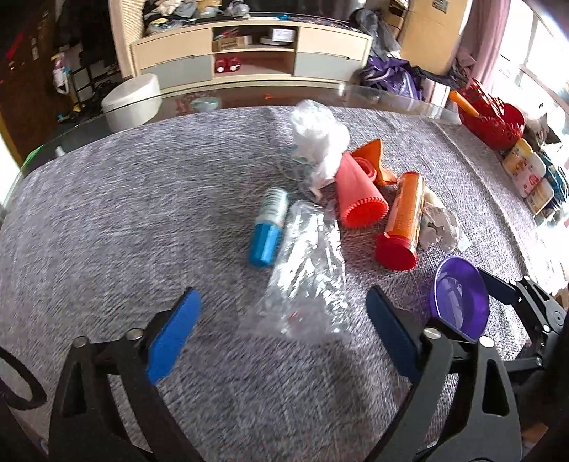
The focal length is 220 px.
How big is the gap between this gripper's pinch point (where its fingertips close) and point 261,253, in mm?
24

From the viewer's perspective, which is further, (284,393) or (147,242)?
(147,242)

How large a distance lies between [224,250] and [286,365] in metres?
0.086

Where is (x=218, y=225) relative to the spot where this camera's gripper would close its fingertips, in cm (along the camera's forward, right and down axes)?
(2.6, -4.9, -3.7)

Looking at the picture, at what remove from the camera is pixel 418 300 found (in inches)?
5.36

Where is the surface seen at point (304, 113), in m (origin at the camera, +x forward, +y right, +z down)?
(0.133, 0.013, -0.078)

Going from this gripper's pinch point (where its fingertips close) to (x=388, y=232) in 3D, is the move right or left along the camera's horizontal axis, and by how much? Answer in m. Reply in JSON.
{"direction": "right", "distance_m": 0.072}

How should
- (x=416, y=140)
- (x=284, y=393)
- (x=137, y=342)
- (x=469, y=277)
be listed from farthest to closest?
(x=416, y=140), (x=469, y=277), (x=284, y=393), (x=137, y=342)

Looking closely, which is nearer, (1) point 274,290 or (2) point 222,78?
(1) point 274,290

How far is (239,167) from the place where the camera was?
19.1cm

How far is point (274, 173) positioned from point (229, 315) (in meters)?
0.123

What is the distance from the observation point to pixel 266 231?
139mm

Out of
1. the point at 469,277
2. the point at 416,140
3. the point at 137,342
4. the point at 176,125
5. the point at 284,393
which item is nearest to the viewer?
the point at 137,342

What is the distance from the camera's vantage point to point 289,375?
106 millimetres

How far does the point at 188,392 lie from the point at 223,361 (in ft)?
0.104

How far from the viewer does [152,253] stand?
0.138m

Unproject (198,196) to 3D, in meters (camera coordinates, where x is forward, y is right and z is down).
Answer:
(0.169, -0.071, -0.026)

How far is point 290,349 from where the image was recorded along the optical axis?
115mm

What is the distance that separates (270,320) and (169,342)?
0.066m

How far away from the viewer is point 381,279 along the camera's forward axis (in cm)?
14.4

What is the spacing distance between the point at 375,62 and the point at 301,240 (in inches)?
63.89

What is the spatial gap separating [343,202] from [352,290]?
6.2 centimetres

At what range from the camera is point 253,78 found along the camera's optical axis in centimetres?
111.8

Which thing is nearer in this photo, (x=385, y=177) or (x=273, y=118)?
(x=385, y=177)

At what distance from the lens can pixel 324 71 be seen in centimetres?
112.5

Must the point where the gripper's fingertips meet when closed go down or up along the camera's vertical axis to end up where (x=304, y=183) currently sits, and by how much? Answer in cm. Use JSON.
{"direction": "up", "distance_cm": 7.1}

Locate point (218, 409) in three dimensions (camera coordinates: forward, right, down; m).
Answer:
(0.089, -0.038, 0.104)
